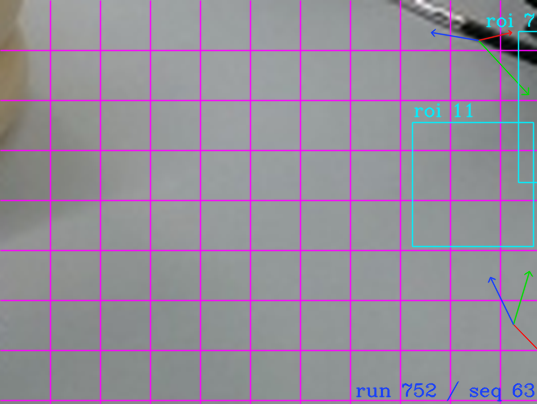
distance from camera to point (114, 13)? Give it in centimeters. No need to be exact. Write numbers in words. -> Thirty-four centimetres.
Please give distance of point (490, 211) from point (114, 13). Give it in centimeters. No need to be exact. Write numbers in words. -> Sixteen centimetres.
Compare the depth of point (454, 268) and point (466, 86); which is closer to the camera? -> Point (454, 268).
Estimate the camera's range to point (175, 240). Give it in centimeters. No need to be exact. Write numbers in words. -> Twenty-six centimetres.
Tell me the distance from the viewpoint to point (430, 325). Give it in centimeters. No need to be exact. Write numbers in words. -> Twenty-five centimetres.
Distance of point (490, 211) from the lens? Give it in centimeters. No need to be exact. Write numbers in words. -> Twenty-nine centimetres.
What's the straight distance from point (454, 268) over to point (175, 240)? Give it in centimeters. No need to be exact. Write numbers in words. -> Eight centimetres.
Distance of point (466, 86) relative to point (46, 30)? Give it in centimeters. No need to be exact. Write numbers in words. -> Sixteen centimetres.
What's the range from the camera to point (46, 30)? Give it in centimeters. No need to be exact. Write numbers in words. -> Thirty-two centimetres.
